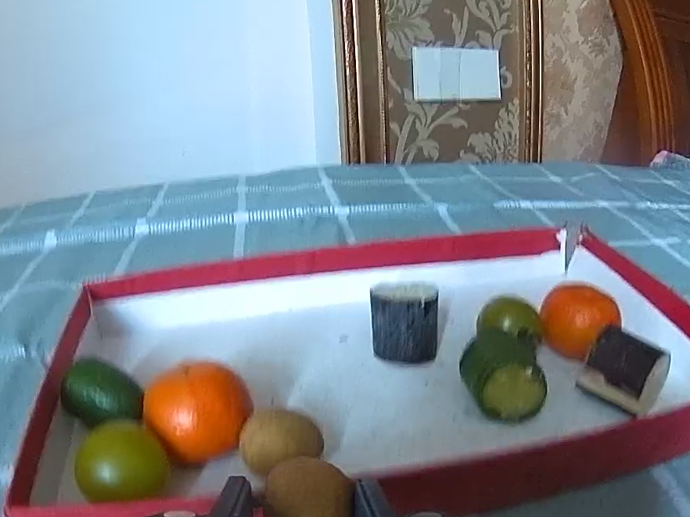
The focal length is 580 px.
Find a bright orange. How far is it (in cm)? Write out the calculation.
Pixel: (196, 405)
Endpoints: (167, 370), (233, 448)
Span in pixels = sqrt((233 - 167)^2 + (448 - 370)^2) = 102 px
Actual span: about 4.0 cm
Distance = focal length * actual span / span in pixels = 580 * 4.0 / 102 = 22.7 cm
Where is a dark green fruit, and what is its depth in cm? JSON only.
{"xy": [96, 391], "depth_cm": 24.4}
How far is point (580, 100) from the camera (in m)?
1.04
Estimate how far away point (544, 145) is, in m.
1.06
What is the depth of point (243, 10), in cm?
79.2
